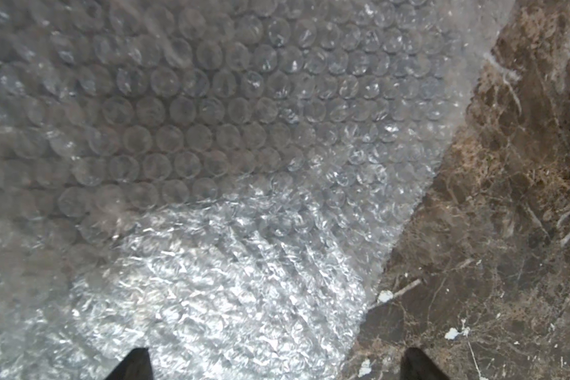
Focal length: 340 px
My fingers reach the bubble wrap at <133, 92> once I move 1.9 inches to the left, 2.3 inches up and 2.1 inches forward.
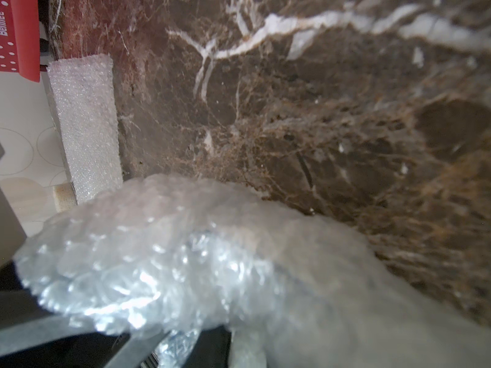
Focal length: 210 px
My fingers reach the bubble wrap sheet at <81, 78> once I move 8.3 inches to the left, 3.2 inches up and 8.5 inches forward.
